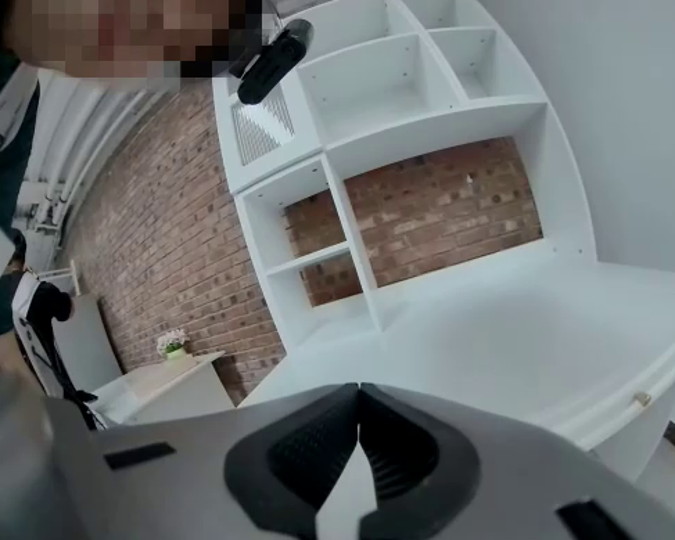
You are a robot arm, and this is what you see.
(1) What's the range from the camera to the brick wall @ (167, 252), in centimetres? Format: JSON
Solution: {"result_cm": 108.1}
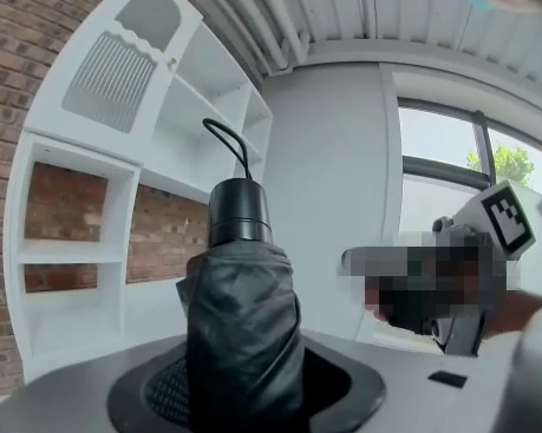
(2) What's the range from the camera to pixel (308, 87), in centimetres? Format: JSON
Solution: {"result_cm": 137.9}
